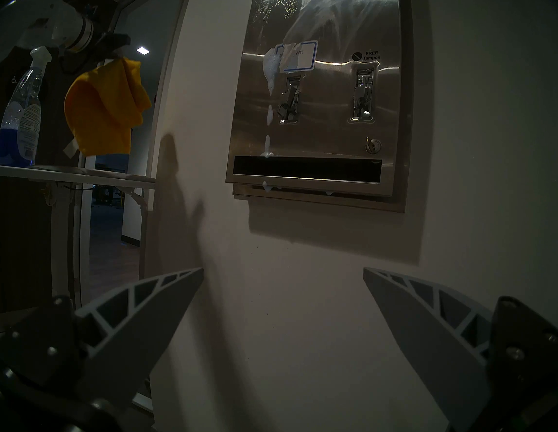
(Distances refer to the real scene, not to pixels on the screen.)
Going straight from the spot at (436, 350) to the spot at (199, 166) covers 0.57 m.
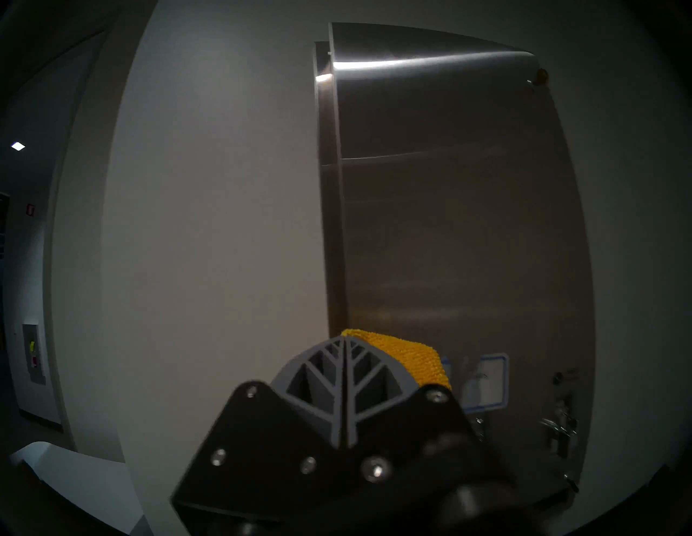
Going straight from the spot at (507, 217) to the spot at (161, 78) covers 0.49 m.
